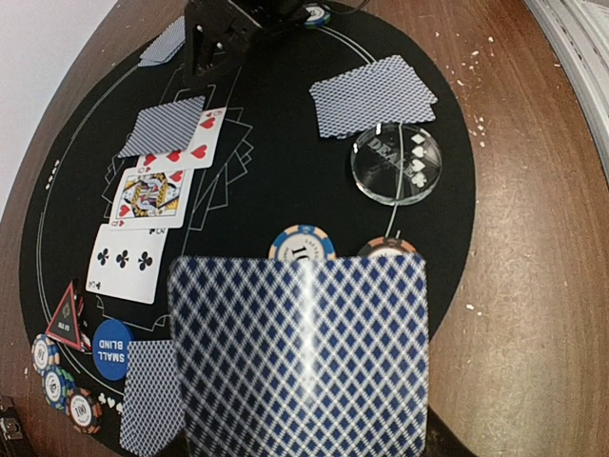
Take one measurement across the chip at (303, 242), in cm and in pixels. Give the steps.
Real span ≈ 3.6 cm
Edge pixels: (273, 242), (331, 242)
Span in the image = 331 - 273 = 58 px
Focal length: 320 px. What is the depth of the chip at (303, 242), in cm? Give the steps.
Depth = focal length · real span / span in the image = 320 · 3.6 / 58 = 19.9 cm
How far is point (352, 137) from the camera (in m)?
0.218
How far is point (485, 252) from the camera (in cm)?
17.8
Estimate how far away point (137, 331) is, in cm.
20.8
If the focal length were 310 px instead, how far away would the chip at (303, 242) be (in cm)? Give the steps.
Depth = focal length · real span / span in the image = 310 · 3.6 / 58 = 19.2 cm
